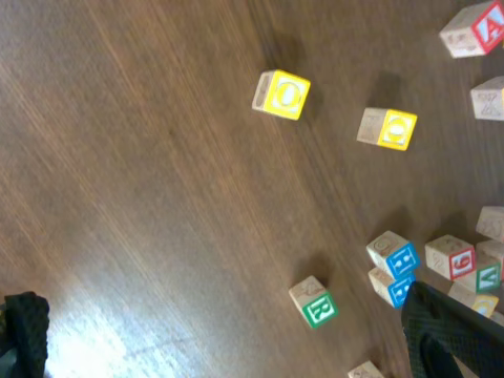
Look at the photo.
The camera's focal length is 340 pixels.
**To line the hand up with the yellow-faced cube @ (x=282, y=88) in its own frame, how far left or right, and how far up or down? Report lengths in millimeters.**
It's 52 mm right and 28 mm up in the gripper's frame.

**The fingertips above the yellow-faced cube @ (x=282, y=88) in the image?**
No.

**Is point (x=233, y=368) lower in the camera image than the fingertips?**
Yes.

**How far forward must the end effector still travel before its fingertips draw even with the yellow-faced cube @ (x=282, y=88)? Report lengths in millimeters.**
Still 193 mm.

